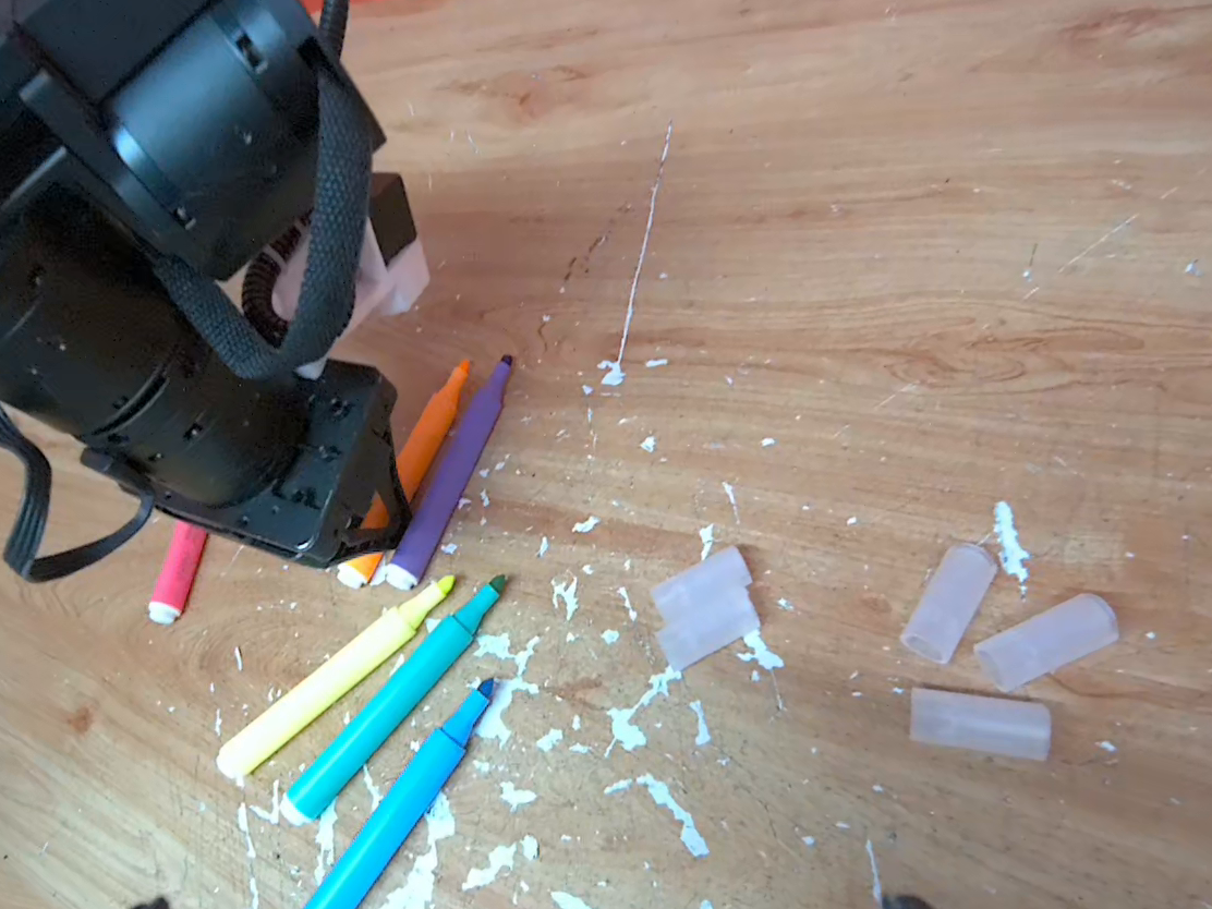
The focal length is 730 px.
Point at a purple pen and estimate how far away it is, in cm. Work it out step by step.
Location: (474, 427)
Opposite edges: (395, 586), (510, 356)
Apparent span = sqrt((510 - 395)^2 + (586 - 356)^2) = 257 px
Physical span ≈ 12.4 cm
Depth = focal length * physical span / apparent span = 730 * 12.4 / 257 = 35.2 cm
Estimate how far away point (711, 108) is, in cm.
41.9
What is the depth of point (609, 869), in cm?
24.9
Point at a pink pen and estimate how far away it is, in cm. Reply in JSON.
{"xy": [183, 559], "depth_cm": 39.0}
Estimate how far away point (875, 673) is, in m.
0.248
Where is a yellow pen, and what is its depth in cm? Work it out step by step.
Location: (394, 628)
Opposite edges: (222, 771), (454, 579)
Apparent span = sqrt((454 - 222)^2 + (771 - 579)^2) = 301 px
Physical span ≈ 12.3 cm
Depth = focal length * physical span / apparent span = 730 * 12.3 / 301 = 29.8 cm
